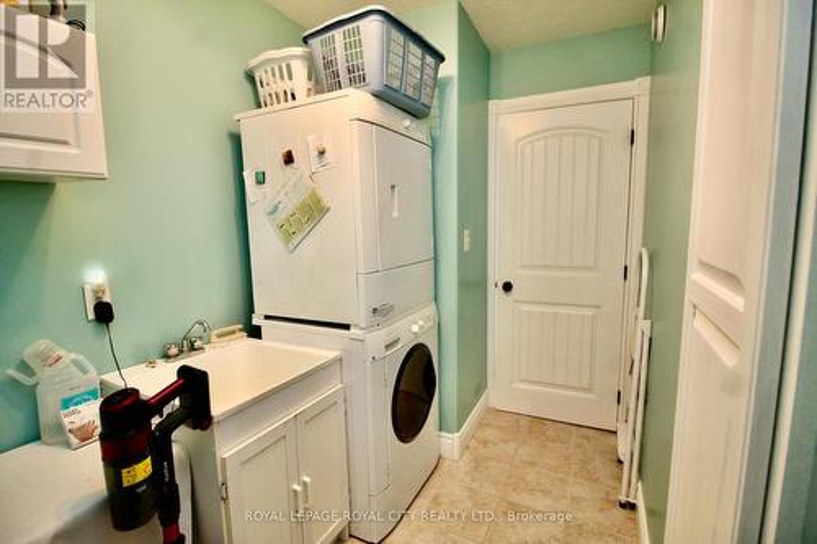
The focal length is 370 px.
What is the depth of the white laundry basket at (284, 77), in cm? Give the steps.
Opposite edges: (247, 71), (309, 57)
Real size ≈ 28.3 cm
Size in the image = √((309 - 247)² + (71 - 57)²) = 64 px
Depth = focal length × real size / size in the image = 370 × 28.3 / 64 = 163.6 cm
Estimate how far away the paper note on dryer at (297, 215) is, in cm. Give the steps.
Opposite edges: (315, 184), (274, 231)
Real size ≈ 26.4 cm
Size in the image = √((315 - 274)² + (231 - 184)²) = 62 px
Depth = focal length × real size / size in the image = 370 × 26.4 / 62 = 157.5 cm
